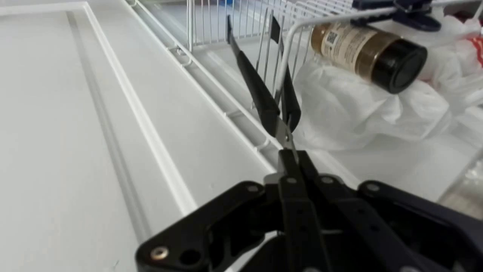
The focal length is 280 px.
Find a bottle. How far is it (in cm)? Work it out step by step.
Position in the image: (366, 50)
Edge pixels: (313, 29), (418, 74)
Apparent size = √((418 - 313)² + (74 - 29)²) = 114 px
Physical size ≈ 10.8 cm
Depth = focal length · physical size / apparent size = 280 · 10.8 / 114 = 26.5 cm
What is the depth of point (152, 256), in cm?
8.2
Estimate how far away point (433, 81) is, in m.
0.28
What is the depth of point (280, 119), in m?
0.19
